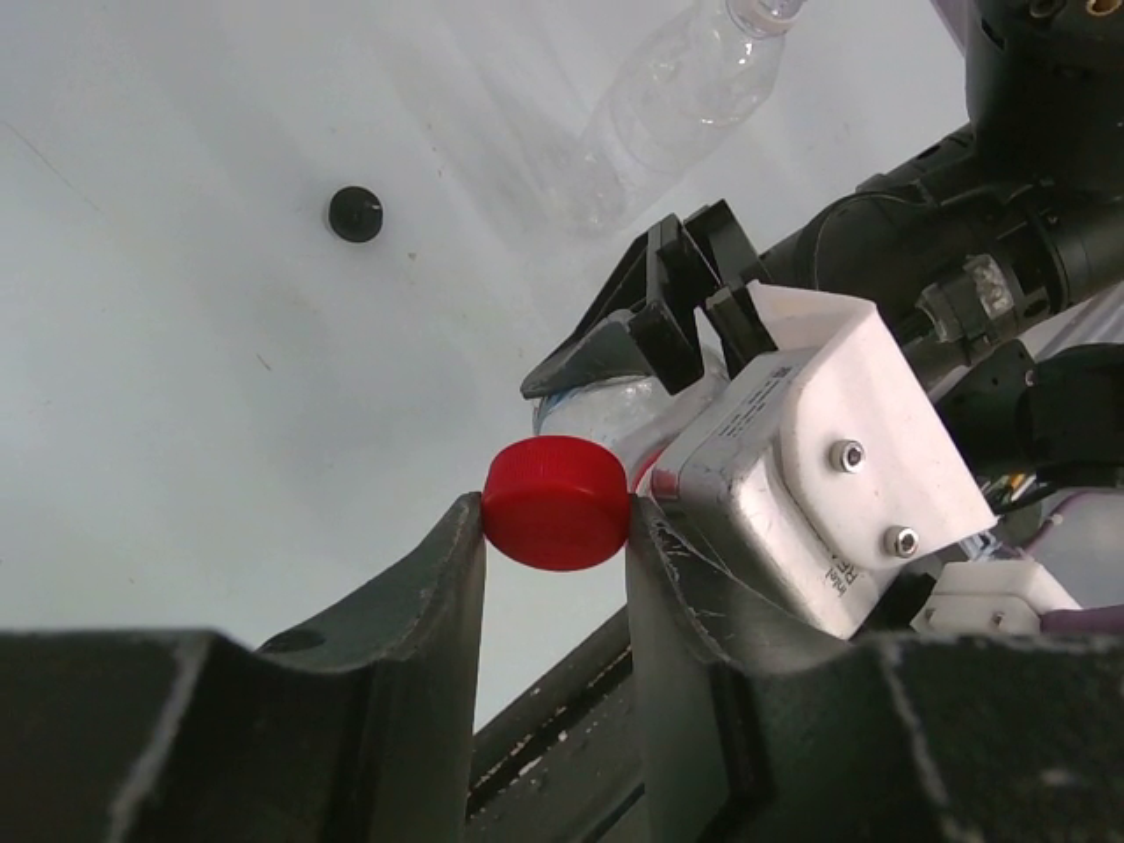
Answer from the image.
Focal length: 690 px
<question>Teleop here, how wide is the small round red plastic cap so I can set the jaws?
[1] 30 mm [2] 7 mm [3] 14 mm [4] 61 mm</question>
<answer>1</answer>
<question>The bottle near (705, 71) is how far from the camera?
[1] 527 mm [2] 300 mm [3] 927 mm</question>
<answer>2</answer>
<question>Based on this photo, what's the distance between the small round red plastic cap near (555, 490) and the bottle near (705, 71)?
[1] 451 mm [2] 244 mm [3] 833 mm [4] 132 mm</question>
<answer>2</answer>
<question>Checking: how far is the small round red plastic cap from my camera right now?
[1] 63 mm [2] 135 mm</question>
<answer>2</answer>
